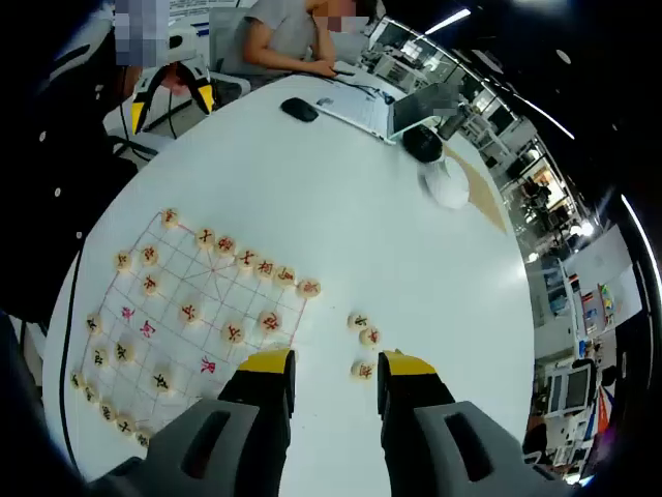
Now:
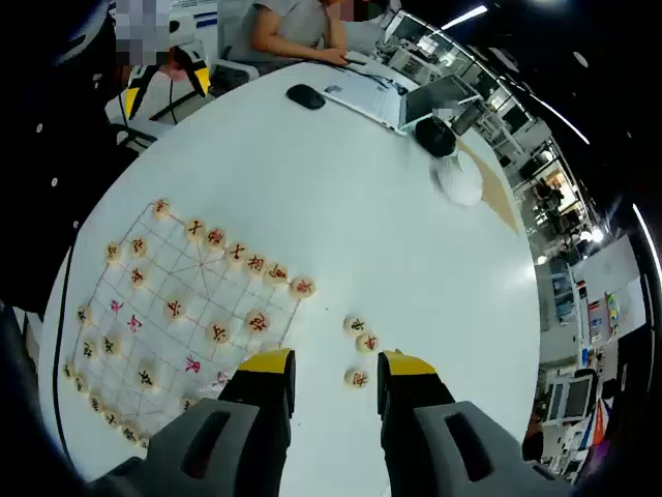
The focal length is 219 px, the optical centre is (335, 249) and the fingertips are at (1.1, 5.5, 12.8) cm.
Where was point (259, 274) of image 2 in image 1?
[268, 277]
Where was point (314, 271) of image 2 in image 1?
[318, 272]
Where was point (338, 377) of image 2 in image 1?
[344, 370]
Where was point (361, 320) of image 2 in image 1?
[364, 316]
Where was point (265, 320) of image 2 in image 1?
[277, 319]
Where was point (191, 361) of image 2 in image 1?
[207, 362]
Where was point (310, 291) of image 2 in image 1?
[316, 291]
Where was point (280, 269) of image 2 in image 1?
[288, 272]
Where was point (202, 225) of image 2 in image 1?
[211, 233]
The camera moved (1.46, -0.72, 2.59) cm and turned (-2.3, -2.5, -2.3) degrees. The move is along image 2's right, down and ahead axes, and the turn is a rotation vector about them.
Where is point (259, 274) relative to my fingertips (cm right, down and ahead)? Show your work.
Match in image 1: (268, 277)
Lens distortion: small
With the camera's turn undone = (268, 277) rotated by (2.3, 2.5, 2.3) degrees = (278, 265)
Disparity in x = 278 - 259 = 19 px
Pixels from centre = 278 - 335 = -57 px
Depth = (focal length * move right - pixels from centre * move ahead) / disparity = (219 * 1.46 - (-57) * 2.59) / 19 = (319.74 - (-147.63)) / 19 = 467.37 / 19 = 24.6 cm
Right of the camera ~ -9.1 cm
Down from the camera ~ 2.9 cm
From the fingertips = (right, down, depth) - fingertips = (-9.1, 2.9, 24.6) - (1.1, 5.5, 12.8) = (-10.2, -2.6, 11.8) cm
Would the fingertips close on that exact spot? no
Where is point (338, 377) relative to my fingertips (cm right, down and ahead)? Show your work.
Match in image 1: (344, 370)
Lens distortion: too large to triangulate
Estimated depth ~ 22.7 cm
Right of the camera ~ 0.3 cm
Down from the camera ~ 15.0 cm
From the fingertips = (right, down, depth) - fingertips = (0.3, 15.0, 22.7) - (1.1, 5.5, 12.8) = (-0.8, 9.5, 9.9) cm
Would the fingertips close on that exact spot? no
